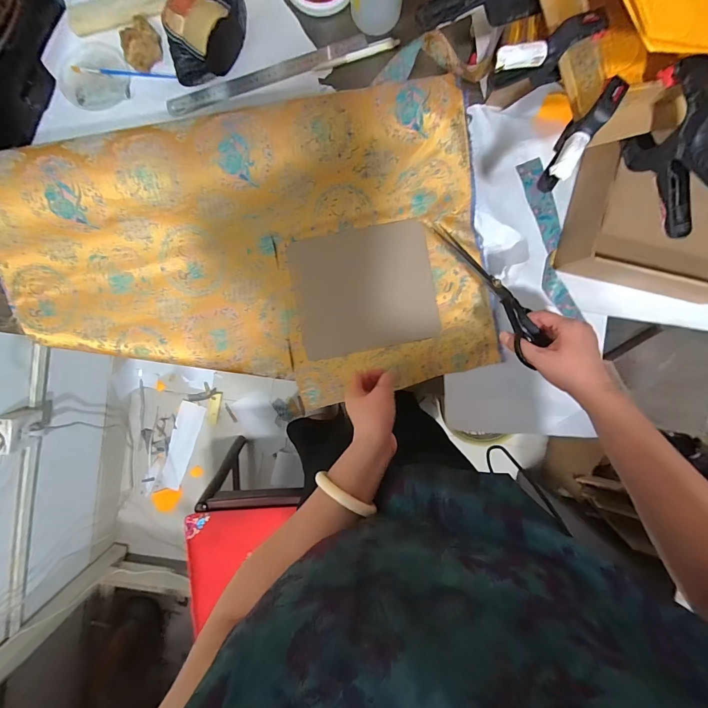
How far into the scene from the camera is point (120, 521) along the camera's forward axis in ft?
3.883

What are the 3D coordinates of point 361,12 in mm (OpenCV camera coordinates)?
(11, -510, 521)

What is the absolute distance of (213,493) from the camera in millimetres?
948

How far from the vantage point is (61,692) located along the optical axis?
1011mm

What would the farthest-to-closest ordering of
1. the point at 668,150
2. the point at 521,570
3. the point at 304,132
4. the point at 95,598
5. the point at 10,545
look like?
the point at 95,598
the point at 10,545
the point at 304,132
the point at 668,150
the point at 521,570

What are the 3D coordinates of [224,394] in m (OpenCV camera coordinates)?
(-0.465, 0.147, 1.257)

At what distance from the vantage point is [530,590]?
0.705 feet

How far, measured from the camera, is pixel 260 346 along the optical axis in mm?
574

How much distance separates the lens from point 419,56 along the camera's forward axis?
0.534 meters

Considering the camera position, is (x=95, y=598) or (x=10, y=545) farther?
(x=95, y=598)

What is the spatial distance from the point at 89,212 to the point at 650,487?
2.500ft

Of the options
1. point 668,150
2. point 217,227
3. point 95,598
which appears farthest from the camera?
point 95,598

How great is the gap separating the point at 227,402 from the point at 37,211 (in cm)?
85.8

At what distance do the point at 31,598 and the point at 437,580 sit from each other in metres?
1.209

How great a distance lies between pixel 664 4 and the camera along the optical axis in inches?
12.05

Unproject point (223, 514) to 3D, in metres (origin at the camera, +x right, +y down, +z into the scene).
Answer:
(-0.330, 0.406, 0.886)

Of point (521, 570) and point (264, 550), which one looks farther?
point (264, 550)

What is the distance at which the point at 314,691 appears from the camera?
6.81 inches

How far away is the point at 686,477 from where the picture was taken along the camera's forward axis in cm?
32.5

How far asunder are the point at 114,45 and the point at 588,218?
0.758 m

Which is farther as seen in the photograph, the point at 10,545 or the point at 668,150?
the point at 10,545

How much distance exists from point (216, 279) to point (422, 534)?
0.481m

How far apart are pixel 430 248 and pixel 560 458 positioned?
1.041 metres
